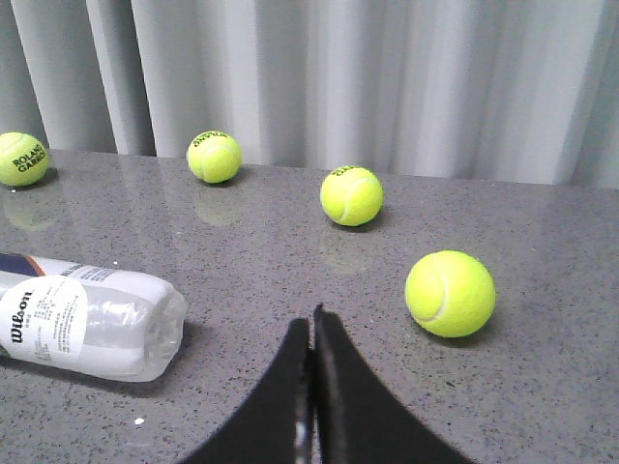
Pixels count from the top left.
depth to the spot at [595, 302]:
41.2 centimetres
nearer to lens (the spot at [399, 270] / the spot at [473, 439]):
the spot at [473, 439]
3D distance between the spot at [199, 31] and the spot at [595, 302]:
55.5 centimetres
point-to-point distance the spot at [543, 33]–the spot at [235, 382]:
50.7 centimetres
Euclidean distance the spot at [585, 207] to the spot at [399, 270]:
27.5 centimetres
